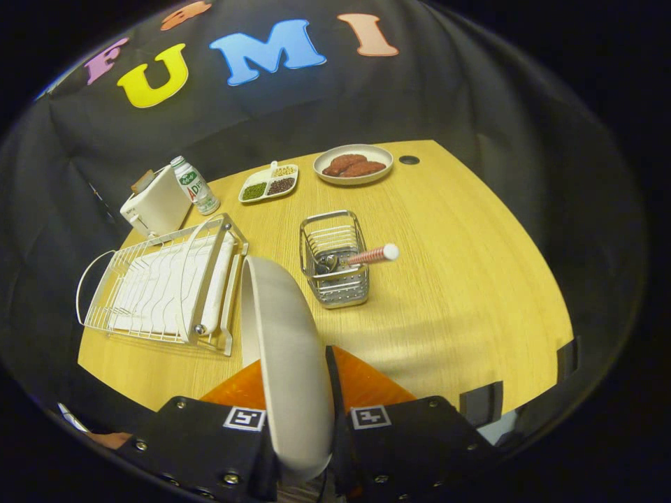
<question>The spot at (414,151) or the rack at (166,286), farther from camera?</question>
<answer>the spot at (414,151)</answer>
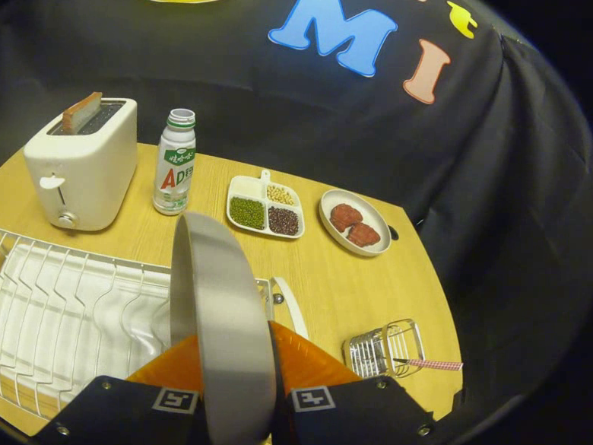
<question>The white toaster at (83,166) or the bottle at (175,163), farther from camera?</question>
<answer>the bottle</answer>
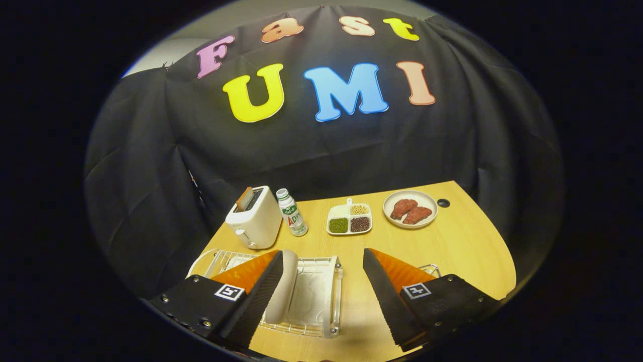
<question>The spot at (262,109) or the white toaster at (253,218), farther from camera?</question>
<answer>the spot at (262,109)</answer>
